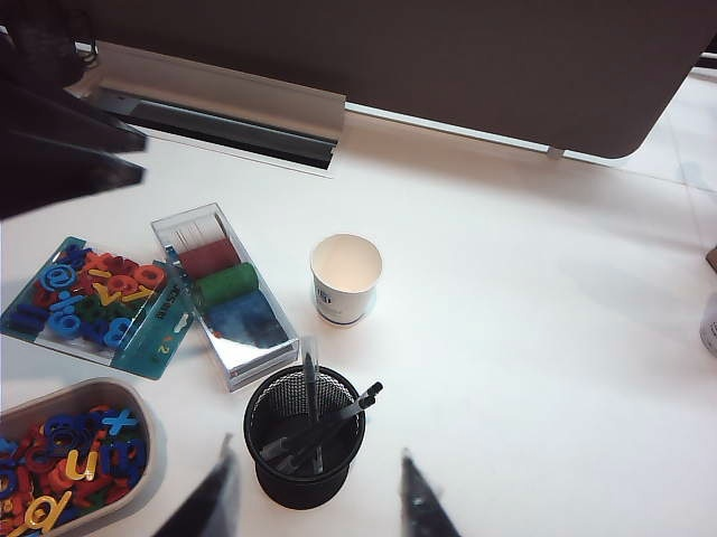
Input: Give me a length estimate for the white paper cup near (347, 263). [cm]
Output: 10
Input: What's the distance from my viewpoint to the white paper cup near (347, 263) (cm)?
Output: 51
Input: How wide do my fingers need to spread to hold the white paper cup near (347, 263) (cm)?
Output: 6
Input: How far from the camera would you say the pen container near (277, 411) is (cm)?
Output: 44
